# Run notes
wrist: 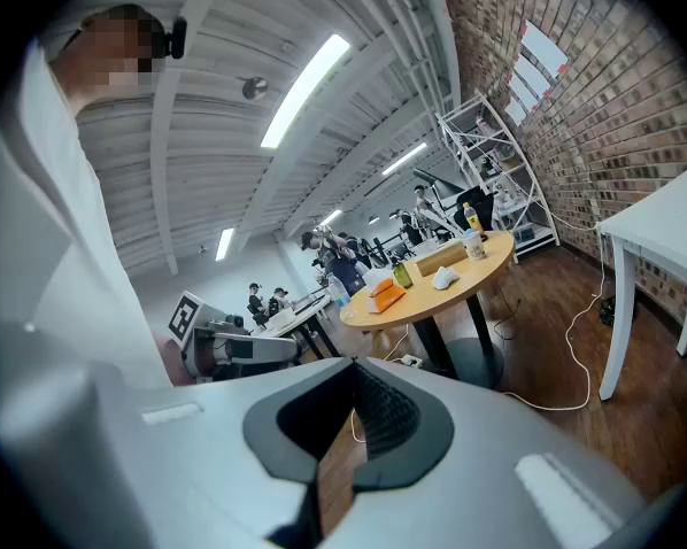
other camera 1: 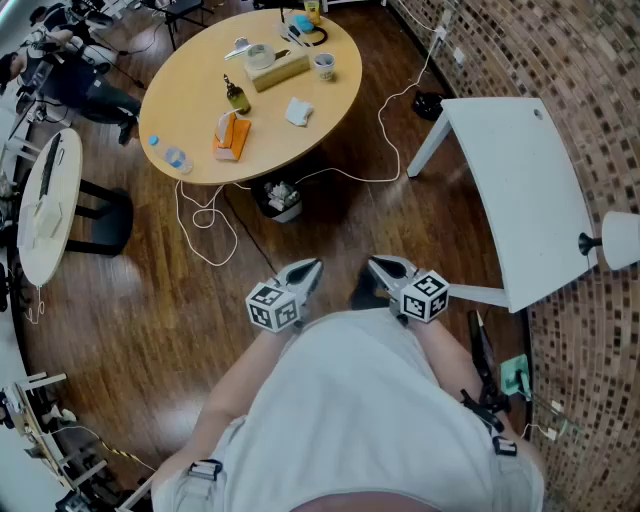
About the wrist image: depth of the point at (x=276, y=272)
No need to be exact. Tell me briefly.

About 4.6 metres.

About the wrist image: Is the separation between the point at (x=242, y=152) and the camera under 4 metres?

Yes

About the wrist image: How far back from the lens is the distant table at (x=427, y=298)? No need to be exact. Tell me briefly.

Maybe 0.5 metres.

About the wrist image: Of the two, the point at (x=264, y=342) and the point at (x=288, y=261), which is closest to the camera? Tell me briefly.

Closer: the point at (x=264, y=342)

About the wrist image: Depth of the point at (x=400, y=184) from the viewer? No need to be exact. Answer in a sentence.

I'd say 4.1 metres.

